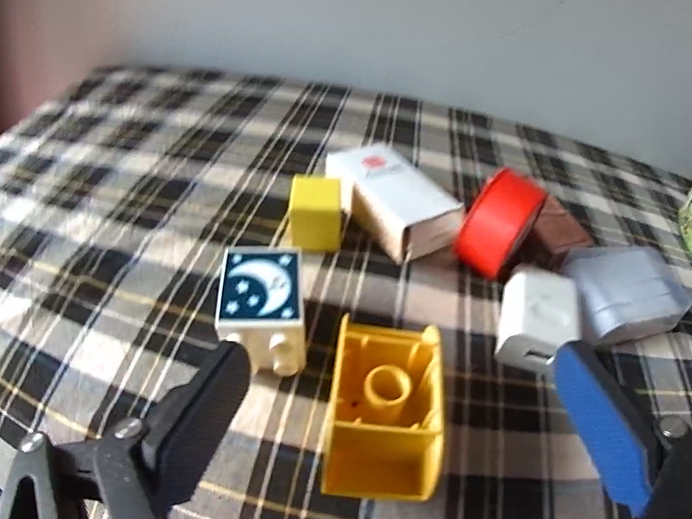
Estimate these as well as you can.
### Which direction, as seen by the camera, would carry the red tape roll toward the yellow block at pixel (385,416) rather than away from it: left or right?
Left

### If air were blown at the red tape roll from the photo's middle outward, which way would the red tape roll be pushed, right or left?
Right

### With scissors working down from the picture's top, which of the yellow block at pixel (385,416) or the red tape roll do they reach first?
The red tape roll

